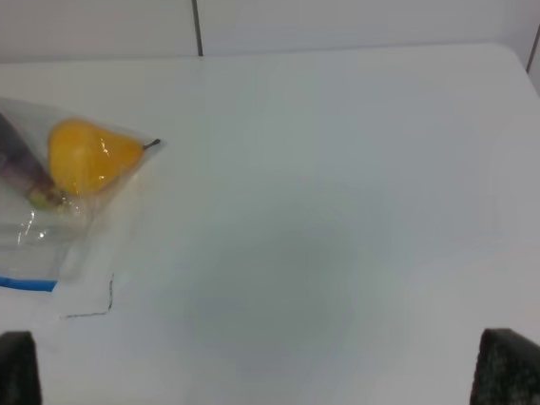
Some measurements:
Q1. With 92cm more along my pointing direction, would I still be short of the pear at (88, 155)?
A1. No

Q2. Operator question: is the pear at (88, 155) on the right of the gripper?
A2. No

